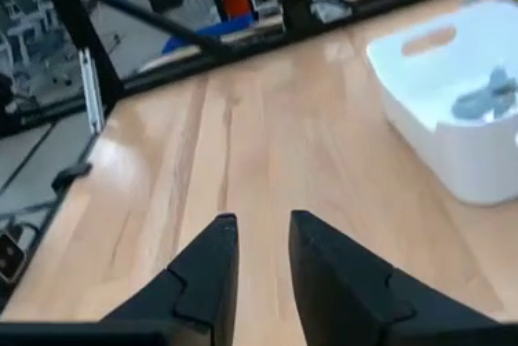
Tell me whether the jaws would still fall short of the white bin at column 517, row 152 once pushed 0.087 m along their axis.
yes
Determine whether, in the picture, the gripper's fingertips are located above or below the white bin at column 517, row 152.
below
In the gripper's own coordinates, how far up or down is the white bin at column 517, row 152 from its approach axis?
down by 0.054 m
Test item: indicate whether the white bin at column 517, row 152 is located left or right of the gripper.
right
